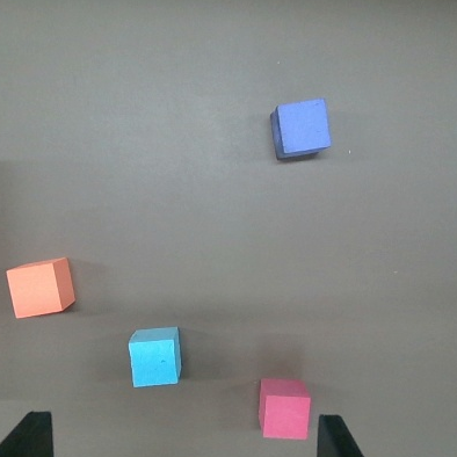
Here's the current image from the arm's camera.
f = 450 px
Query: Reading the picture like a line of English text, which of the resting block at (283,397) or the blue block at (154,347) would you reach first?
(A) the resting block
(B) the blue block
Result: (B)
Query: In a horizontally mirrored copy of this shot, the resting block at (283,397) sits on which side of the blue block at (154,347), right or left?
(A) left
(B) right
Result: (A)
